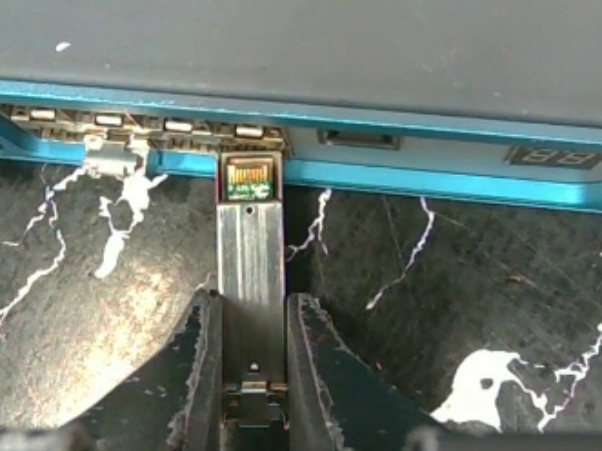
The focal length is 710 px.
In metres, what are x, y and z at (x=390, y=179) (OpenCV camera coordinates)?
(0.019, -0.010, 0.151)

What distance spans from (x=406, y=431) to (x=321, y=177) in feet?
0.267

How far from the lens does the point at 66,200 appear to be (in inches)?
6.43

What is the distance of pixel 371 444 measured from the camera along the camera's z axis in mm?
74

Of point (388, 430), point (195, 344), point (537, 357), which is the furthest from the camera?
point (537, 357)

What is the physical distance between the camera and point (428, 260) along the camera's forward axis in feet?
0.510

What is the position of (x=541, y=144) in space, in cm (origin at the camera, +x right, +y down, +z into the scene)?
(3.9, -1.3, 11.9)

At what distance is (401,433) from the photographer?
78 millimetres

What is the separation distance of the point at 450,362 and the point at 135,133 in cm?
8.1

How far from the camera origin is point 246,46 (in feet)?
0.397

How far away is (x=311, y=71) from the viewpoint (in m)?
0.119

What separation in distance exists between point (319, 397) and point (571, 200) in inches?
3.28

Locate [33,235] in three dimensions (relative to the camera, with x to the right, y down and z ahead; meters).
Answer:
(-0.062, 0.002, 0.162)

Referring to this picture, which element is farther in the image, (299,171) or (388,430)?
(299,171)

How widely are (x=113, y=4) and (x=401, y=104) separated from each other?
0.176 feet

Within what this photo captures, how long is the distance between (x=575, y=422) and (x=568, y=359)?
1.3 centimetres

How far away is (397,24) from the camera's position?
12.0 cm

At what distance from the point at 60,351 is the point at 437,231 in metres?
0.088

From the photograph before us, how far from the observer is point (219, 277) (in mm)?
145

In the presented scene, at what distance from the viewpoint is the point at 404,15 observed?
12.0cm

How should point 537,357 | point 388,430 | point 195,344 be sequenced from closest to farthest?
1. point 388,430
2. point 195,344
3. point 537,357

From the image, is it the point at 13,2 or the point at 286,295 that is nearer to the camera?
the point at 13,2

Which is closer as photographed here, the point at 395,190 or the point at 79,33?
the point at 79,33
